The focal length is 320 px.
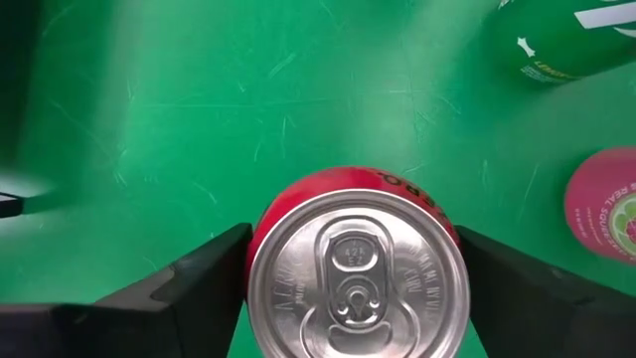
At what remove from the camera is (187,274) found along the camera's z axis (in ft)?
0.225

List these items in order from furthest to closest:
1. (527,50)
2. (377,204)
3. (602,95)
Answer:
(602,95) > (527,50) > (377,204)

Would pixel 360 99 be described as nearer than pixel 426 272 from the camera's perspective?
No

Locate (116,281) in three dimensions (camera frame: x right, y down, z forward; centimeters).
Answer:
(-13.1, 6.4, 20.5)

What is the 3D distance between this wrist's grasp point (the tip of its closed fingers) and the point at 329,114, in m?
0.107

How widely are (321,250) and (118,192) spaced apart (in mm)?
177

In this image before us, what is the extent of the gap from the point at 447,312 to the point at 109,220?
0.207 m

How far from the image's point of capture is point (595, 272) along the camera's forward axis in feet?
0.649

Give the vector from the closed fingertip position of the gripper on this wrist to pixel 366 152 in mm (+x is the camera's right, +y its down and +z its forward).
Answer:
(18, -37, 89)

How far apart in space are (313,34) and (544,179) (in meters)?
0.168

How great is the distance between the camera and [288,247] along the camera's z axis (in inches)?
3.16

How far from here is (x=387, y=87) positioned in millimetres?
197

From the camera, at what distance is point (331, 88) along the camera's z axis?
0.648 feet

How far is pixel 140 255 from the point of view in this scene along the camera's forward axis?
20.4 centimetres

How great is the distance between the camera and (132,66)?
199 mm

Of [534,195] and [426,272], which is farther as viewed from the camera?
[534,195]

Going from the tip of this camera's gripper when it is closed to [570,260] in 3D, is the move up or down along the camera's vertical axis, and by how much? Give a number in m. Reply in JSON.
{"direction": "down", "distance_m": 0.029}

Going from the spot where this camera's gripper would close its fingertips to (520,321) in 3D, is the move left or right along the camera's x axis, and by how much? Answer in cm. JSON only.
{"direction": "right", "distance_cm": 3.5}

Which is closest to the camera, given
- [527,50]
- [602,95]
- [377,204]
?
[377,204]

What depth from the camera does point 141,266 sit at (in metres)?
0.204

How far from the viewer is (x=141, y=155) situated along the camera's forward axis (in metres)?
0.201

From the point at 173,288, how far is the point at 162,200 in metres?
0.157

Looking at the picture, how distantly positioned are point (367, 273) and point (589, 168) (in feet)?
0.557

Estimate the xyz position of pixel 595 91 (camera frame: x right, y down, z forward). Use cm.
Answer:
(16.7, -5.5, 19.3)

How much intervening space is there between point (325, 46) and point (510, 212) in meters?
0.153

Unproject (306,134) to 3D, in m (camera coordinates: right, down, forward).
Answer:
(-0.009, -0.029, 0.199)

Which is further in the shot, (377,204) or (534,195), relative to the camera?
(534,195)
